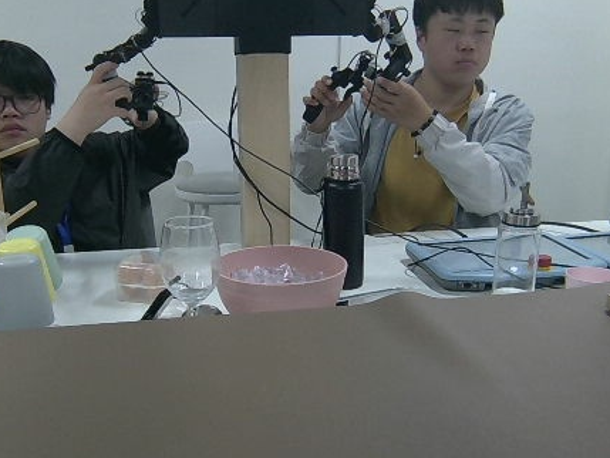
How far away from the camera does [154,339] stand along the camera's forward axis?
676 millimetres

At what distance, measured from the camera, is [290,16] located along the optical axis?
127.1cm

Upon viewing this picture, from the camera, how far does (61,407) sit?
0.538 m

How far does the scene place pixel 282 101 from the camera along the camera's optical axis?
1.307 meters

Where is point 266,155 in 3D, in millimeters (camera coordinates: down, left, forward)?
(-146, 77, 1319)

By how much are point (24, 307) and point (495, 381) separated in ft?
1.718

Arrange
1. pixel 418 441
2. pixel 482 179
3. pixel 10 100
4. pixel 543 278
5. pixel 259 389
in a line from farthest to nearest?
pixel 482 179
pixel 10 100
pixel 543 278
pixel 259 389
pixel 418 441

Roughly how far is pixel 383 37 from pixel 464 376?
0.932 m

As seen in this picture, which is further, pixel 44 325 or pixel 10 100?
pixel 10 100

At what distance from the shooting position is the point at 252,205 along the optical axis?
4.374ft

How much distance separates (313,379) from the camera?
59.6 cm

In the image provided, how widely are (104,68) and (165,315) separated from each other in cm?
52.5

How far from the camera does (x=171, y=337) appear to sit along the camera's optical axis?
68.1 centimetres

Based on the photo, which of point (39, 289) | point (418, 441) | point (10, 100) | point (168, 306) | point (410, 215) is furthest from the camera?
point (410, 215)

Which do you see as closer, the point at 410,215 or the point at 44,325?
the point at 44,325

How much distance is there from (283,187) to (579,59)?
2.093 metres

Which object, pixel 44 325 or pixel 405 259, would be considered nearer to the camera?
pixel 44 325

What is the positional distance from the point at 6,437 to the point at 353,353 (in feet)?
1.051

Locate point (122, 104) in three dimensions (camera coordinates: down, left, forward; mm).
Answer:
(-234, 342, 1228)

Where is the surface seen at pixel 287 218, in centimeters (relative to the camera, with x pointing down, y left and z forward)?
(-2.2, 3.5, 135.0)

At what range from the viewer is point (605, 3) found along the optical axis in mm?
2890

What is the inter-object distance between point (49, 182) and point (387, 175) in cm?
84.6

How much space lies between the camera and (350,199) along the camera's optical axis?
1.109m
